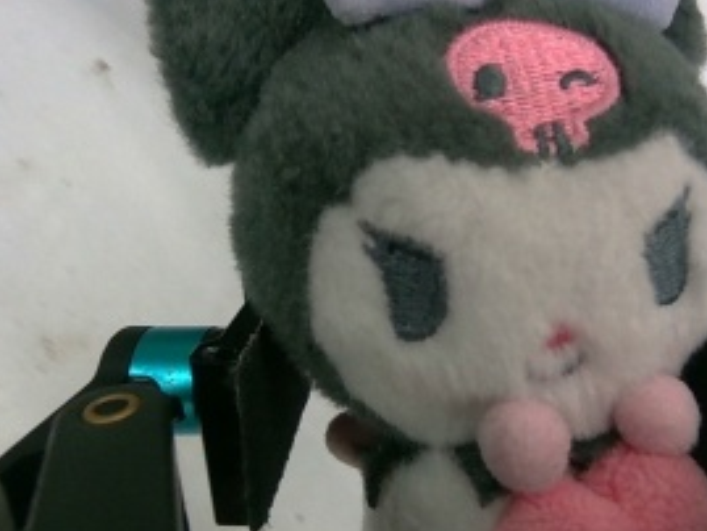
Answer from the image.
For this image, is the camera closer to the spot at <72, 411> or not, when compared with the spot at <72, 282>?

yes

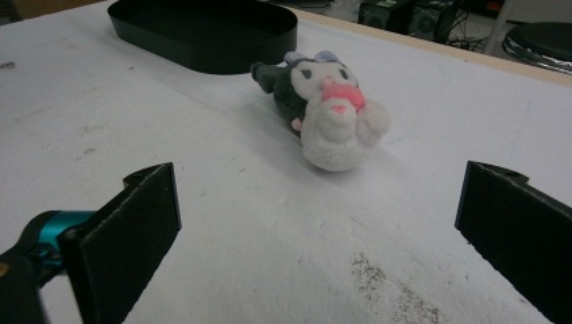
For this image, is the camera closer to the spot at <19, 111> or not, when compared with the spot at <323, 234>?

no

